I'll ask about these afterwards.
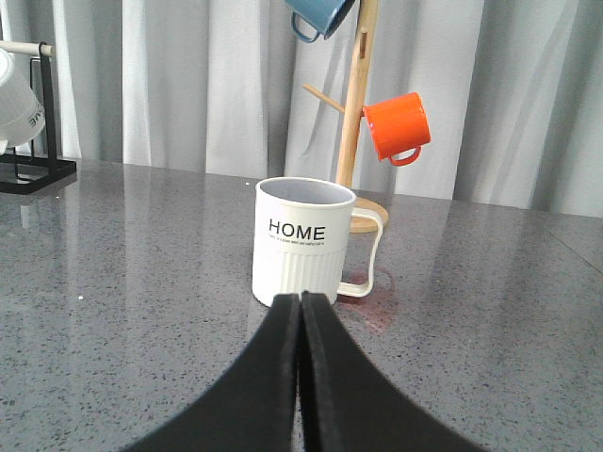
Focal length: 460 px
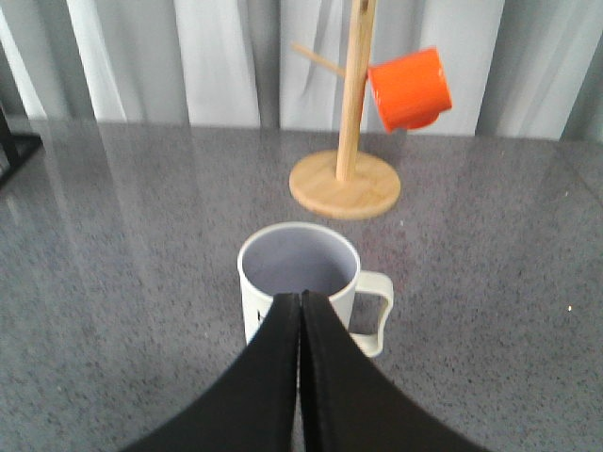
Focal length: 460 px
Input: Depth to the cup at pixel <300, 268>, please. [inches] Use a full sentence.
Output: The cup at pixel <300, 268> sits 14.6in from the camera.
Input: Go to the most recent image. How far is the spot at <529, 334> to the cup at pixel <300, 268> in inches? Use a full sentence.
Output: Going straight from the spot at <529, 334> to the cup at pixel <300, 268> covers 7.9in.
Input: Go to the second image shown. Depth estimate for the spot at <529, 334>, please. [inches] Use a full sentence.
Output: Looking through the camera, the spot at <529, 334> is about 15.5in away.
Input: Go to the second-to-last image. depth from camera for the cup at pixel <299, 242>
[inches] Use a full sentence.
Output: From the lens, the cup at pixel <299, 242> is about 14.0in away.
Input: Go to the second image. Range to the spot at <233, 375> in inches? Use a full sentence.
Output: The spot at <233, 375> is at a depth of 3.0in.
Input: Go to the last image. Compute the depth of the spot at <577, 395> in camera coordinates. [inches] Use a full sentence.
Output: As far as I can tell, the spot at <577, 395> is 13.8in from the camera.
